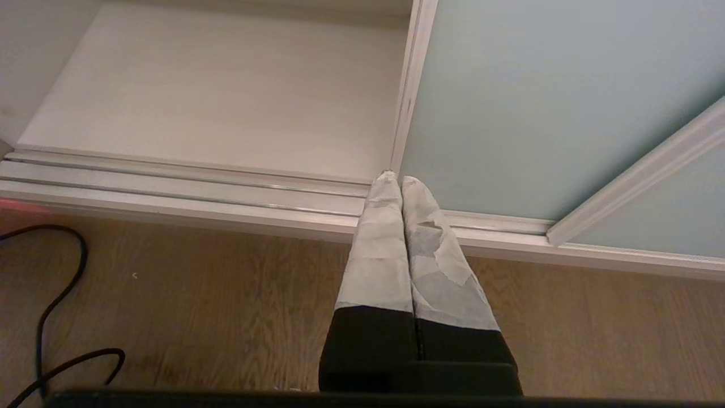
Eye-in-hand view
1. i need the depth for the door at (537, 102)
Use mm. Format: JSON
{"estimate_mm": 442}
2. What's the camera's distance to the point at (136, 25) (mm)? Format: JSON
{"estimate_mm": 825}
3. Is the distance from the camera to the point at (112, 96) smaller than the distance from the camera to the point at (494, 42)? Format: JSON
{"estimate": false}
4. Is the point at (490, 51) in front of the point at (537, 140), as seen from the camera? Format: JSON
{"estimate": true}
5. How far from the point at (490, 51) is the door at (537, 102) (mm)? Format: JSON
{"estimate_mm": 108}
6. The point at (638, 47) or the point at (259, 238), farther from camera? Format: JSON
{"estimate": "point at (259, 238)"}
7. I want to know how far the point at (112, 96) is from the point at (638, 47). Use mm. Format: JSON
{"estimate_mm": 889}
